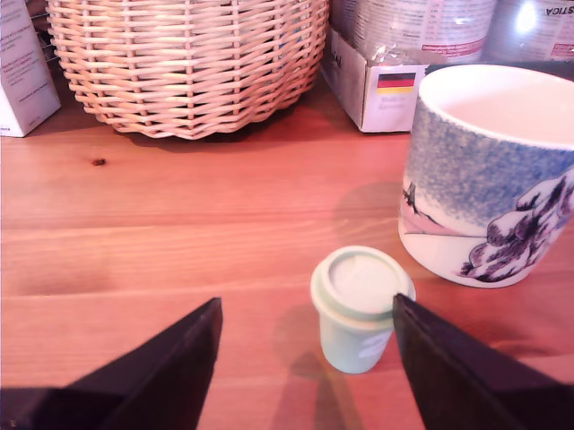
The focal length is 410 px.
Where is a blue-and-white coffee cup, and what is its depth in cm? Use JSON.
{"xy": [489, 179], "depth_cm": 15.9}
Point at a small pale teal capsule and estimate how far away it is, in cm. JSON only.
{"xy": [359, 309], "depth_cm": 13.0}
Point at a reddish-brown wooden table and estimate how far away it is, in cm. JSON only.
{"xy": [179, 233], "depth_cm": 22.6}
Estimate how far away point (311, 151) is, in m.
0.298
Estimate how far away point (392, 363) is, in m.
0.165
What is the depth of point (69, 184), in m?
0.262
